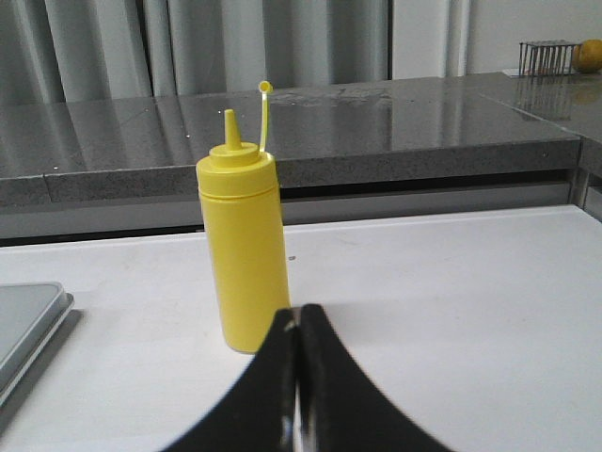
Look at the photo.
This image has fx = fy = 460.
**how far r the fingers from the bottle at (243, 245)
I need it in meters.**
0.241 m, roughly.

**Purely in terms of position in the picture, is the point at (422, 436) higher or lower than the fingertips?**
The point at (422, 436) is lower in the picture.

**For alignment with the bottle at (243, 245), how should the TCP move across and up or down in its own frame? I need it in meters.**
Move the gripper 0.047 m to the left and 0.075 m down.

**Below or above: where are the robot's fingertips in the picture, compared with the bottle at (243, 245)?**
In the picture, the robot's fingertips are below the bottle at (243, 245).

